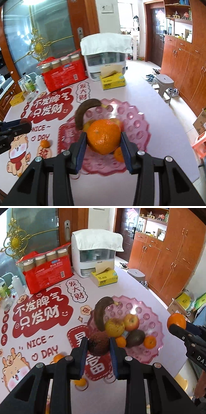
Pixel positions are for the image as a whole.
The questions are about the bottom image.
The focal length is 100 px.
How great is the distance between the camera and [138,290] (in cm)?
55.8

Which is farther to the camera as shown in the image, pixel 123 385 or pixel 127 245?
pixel 127 245

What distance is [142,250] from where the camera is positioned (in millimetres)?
1617

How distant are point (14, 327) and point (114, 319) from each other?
17.85 inches

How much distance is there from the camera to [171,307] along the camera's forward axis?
4.458ft

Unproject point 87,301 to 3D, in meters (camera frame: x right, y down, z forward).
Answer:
(-0.075, -0.044, 0.454)

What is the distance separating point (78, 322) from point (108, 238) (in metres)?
0.478

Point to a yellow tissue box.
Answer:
(104, 277)

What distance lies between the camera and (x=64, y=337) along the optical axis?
0.331 m

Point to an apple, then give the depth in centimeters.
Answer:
[131,321], 34.0 centimeters

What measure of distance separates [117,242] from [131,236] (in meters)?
2.505

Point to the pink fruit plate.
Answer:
(148,311)

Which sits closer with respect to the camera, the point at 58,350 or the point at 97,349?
the point at 97,349

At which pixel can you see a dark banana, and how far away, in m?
[101,311], 0.316 m

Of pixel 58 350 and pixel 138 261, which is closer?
pixel 58 350

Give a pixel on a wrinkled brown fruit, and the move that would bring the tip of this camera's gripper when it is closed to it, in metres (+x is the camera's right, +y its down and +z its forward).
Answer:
(98,345), offset (0.003, -0.002, -0.021)

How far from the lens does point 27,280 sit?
37.9cm

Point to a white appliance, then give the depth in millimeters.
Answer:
[95, 254], 487 millimeters

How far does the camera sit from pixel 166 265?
134.4 centimetres

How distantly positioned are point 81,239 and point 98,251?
5.04 inches

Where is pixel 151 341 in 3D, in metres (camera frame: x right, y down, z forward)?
(0.157, 0.093, 0.273)

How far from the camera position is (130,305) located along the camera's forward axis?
40.4cm

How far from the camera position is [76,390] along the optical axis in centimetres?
21.9
